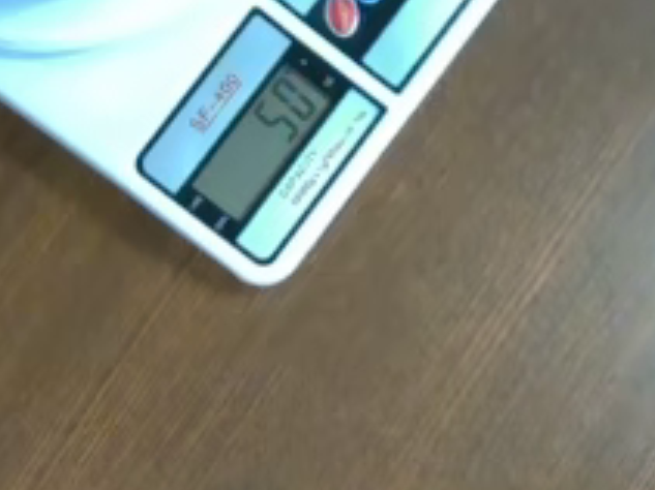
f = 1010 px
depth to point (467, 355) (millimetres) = 347
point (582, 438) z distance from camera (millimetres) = 346
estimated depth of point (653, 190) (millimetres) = 364
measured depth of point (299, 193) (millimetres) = 336
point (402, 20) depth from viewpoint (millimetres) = 349
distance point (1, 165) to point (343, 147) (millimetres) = 118
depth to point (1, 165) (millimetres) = 345
